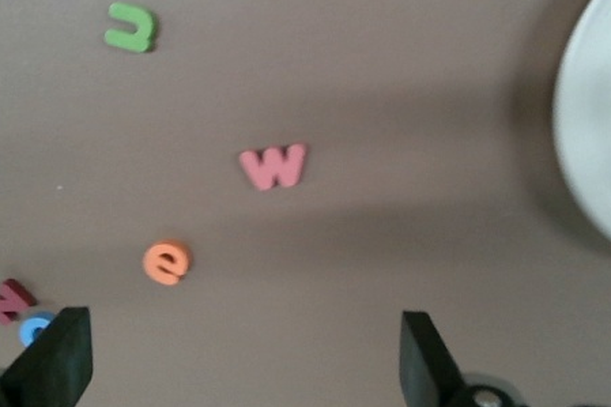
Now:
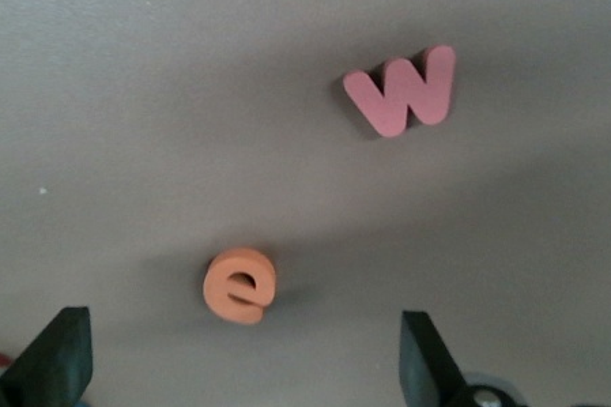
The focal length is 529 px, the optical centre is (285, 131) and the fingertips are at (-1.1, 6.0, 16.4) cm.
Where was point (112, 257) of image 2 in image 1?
[92, 233]
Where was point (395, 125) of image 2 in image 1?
[267, 184]
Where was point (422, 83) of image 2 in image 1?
[285, 163]
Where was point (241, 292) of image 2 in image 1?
[166, 265]
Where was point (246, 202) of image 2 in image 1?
[177, 213]
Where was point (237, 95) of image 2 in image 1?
[180, 154]
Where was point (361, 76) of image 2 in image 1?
[251, 154]
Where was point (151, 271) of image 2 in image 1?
[114, 245]
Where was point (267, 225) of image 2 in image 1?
[186, 228]
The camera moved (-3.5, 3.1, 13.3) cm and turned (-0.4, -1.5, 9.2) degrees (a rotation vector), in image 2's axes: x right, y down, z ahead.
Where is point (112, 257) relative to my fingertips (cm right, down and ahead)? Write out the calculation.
Same point in image 1: (92, 233)
Lens distortion: small, but the parallax is too slight for a reliable depth
Depth by eye ≈ 19.1 cm
Right of the camera = (x - centre x) × depth / focal length = (112 - 285) × 19.1 / 529 = -6.2 cm
Down from the camera = (y - centre y) × depth / focal length = (257 - 131) × 19.1 / 529 = 4.5 cm
From the fingertips = (right, down, depth) - fingertips = (-6.2, 4.5, 19.1) - (-1.1, 6.0, 16.4) = (-5.1, -1.5, 2.7) cm
Between the fingers? no
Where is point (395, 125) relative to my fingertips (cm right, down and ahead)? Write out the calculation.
Same point in image 1: (267, 184)
Lens distortion: small
Without the rotation = (267, 184) rotated by (0.4, 1.5, -9.2) degrees = (289, 181)
Shift in x = 289 - 395 = -106 px
Pixels from centre = 289 - 285 = 4 px
Depth = (focal length × move right - pixels from centre × move ahead) / shift = (529 × (-3.5) - 4 × 13.3) / (-106) = (-1851.5 - 53.2) / (-106) = -1904.7 / (-106) = 18.0 cm
Right of the camera = (x - centre x) × depth / focal length = (395 - 285) × 18.0 / 529 = 3.7 cm
Down from the camera = (y - centre y) × depth / focal length = (125 - 131) × 18.0 / 529 = -0.2 cm
From the fingertips = (right, down, depth) - fingertips = (3.7, -0.2, 18.0) - (-1.1, 6.0, 16.4) = (4.8, -6.2, 1.6) cm
Between the fingers? no
